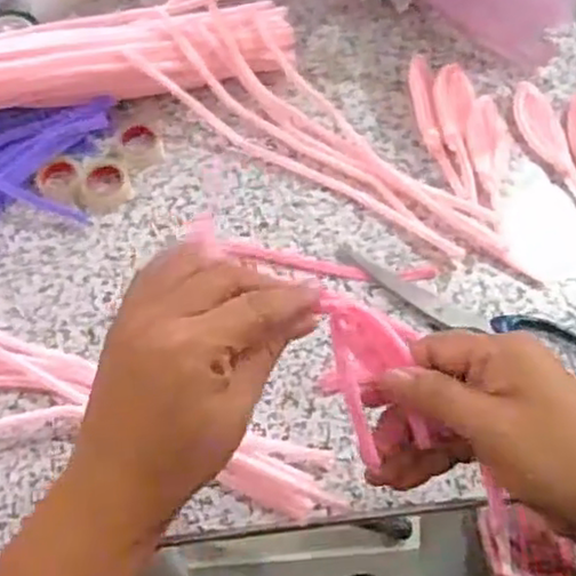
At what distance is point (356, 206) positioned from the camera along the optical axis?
53.8cm

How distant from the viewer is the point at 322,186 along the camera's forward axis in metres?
0.546

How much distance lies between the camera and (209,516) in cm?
45.1

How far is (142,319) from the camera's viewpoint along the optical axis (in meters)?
0.324

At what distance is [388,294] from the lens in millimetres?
513

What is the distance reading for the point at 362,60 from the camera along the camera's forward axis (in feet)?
1.968

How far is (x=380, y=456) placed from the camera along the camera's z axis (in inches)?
14.42

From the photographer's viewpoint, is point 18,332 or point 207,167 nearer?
point 18,332

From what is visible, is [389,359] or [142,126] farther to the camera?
[142,126]

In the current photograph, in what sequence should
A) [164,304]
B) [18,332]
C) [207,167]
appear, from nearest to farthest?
[164,304] < [18,332] < [207,167]

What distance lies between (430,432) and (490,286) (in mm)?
174

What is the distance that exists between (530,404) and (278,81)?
0.349 meters

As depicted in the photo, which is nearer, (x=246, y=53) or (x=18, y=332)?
(x=18, y=332)

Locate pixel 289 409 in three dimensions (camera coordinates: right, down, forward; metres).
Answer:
(0.000, 0.076, 0.478)

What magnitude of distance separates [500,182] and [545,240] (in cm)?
5.2

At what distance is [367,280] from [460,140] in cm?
13.0

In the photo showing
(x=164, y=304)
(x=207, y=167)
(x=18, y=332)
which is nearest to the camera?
(x=164, y=304)

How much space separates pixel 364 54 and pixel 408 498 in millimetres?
348

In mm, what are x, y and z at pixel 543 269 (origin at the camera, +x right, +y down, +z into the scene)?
(171, -14, 517)

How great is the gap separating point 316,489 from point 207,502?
65 millimetres

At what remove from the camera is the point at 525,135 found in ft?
1.842

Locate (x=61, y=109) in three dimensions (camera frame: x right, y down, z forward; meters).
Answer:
(-0.173, -0.136, 0.549)

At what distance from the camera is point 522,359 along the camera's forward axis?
33.6 cm
